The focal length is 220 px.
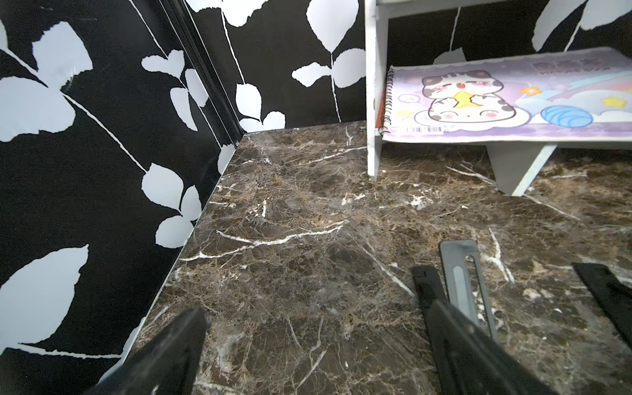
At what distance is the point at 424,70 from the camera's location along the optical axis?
1.176ft

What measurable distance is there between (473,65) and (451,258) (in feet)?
0.91

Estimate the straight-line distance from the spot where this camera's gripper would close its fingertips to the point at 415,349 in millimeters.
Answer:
209

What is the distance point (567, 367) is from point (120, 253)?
562 mm

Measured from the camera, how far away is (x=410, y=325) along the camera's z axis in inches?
9.89

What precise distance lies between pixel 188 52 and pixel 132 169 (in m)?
0.29

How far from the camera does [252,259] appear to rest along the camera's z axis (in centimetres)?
35.0

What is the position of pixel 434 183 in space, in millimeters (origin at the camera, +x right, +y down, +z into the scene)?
(208, -12, 371)

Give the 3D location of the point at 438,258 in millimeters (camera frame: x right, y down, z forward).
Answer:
(170, 83, 293)

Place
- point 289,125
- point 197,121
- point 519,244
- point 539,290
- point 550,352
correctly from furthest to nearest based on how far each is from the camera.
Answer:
1. point 289,125
2. point 197,121
3. point 519,244
4. point 539,290
5. point 550,352

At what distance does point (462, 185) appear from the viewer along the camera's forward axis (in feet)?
1.18

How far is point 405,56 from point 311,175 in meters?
0.31

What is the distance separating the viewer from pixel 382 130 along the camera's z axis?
0.28 meters

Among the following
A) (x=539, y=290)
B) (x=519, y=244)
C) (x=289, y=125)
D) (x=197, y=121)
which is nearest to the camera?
(x=539, y=290)

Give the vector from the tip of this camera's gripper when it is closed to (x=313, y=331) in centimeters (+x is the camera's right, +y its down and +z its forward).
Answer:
(0.4, 10.8, 17.1)

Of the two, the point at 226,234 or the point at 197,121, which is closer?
the point at 226,234

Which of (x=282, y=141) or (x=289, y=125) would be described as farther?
(x=289, y=125)

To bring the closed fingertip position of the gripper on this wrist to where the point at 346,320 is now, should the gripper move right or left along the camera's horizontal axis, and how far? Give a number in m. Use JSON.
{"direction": "right", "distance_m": 0.043}

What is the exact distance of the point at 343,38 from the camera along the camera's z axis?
1.500 ft

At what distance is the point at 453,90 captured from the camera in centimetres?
30.8

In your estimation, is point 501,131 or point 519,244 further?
point 519,244

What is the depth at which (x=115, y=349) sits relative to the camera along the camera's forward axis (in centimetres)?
33.0

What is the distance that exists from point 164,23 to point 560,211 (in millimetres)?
731

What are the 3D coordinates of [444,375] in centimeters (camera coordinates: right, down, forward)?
(4.9, 6.3, 8.1)

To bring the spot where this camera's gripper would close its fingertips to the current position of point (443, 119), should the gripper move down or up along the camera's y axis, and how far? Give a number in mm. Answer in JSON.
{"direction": "up", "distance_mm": 133}

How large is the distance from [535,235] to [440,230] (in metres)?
0.11

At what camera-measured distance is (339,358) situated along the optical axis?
0.24 m
